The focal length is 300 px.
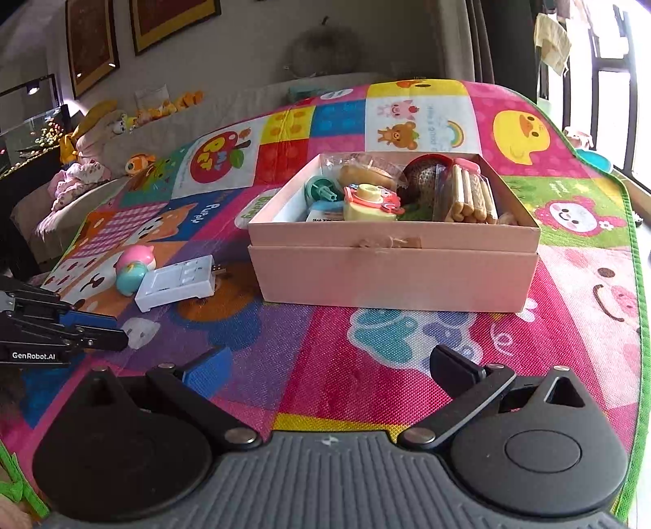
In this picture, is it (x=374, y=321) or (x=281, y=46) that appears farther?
(x=281, y=46)

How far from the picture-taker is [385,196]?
0.241 metres

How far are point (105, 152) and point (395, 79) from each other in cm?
182.2

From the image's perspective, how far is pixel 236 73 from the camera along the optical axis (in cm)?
126.3

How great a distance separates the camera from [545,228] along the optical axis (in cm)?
28.3

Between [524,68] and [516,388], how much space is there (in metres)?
1.198

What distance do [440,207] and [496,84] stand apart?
0.934 metres

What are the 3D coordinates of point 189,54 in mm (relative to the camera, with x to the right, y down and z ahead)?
(-791, -1241, 1239)

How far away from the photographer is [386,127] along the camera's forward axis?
478 mm

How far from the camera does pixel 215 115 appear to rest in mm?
1216

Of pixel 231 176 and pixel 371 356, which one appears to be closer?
pixel 371 356

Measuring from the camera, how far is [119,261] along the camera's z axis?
0.278 metres

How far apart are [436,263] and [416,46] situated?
1.327 metres

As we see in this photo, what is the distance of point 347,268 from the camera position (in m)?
0.203

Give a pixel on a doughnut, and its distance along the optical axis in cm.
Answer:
[362, 173], 27.6 cm

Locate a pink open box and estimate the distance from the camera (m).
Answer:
(391, 277), 0.197 m

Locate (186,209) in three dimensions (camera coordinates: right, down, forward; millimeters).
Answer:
(-241, -110, 463)

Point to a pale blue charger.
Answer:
(177,283)

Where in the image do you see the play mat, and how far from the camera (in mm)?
(366,387), 165 mm

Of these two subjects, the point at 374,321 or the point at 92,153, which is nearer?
the point at 374,321

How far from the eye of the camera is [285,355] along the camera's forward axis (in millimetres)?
194
